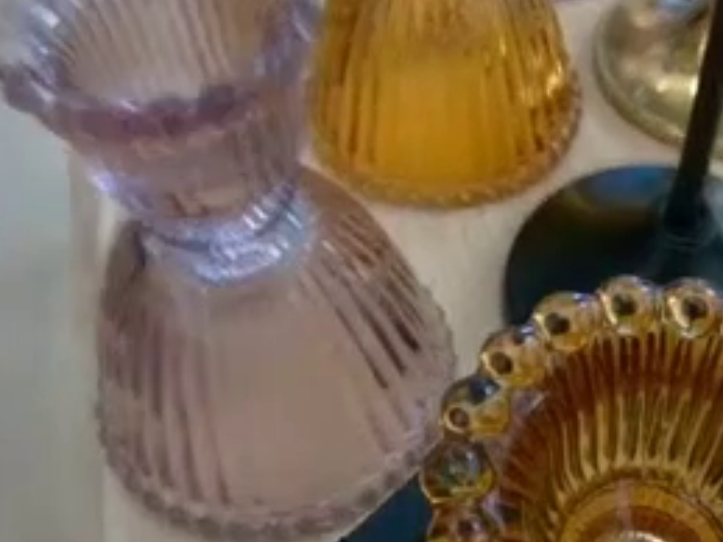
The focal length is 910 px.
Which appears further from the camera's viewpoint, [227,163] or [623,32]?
[623,32]

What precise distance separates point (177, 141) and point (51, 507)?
259mm

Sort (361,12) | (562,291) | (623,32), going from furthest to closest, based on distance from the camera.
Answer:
1. (623,32)
2. (361,12)
3. (562,291)

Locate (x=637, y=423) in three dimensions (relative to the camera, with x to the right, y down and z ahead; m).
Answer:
(0.027, 0.015, 0.085)

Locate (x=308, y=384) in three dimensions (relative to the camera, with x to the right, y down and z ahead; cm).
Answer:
(-0.8, 1.9, 15.6)

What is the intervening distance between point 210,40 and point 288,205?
0.026 m

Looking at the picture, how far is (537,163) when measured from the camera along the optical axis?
214 mm

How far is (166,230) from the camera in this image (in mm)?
133

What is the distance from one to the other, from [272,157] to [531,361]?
60 mm

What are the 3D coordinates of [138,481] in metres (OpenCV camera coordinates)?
(-0.039, 0.038, 0.174)

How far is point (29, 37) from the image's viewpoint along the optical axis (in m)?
0.120

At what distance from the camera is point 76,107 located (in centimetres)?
11.1

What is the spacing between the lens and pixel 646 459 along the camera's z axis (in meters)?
0.087

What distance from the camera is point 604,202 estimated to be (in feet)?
0.616

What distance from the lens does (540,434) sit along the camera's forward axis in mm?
80

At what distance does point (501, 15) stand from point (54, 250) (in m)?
0.265

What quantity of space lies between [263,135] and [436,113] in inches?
3.53

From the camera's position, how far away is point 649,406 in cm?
8.4

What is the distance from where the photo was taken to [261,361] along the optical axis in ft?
0.497

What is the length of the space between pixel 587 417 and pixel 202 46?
0.075 metres

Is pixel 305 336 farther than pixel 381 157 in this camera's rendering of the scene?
No

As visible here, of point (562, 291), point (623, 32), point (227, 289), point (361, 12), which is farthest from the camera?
point (623, 32)

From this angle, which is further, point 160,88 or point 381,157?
point 381,157
